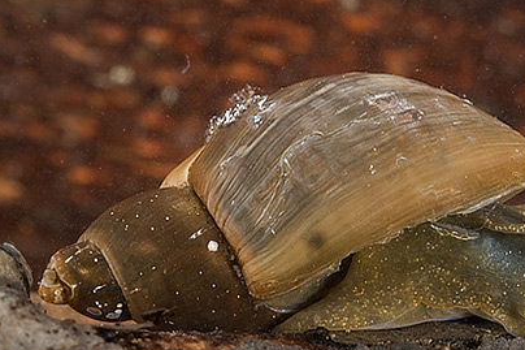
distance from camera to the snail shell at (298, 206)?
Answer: 6.9cm.
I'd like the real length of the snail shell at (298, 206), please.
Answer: 2.9cm.
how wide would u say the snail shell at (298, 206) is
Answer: 1.4cm.
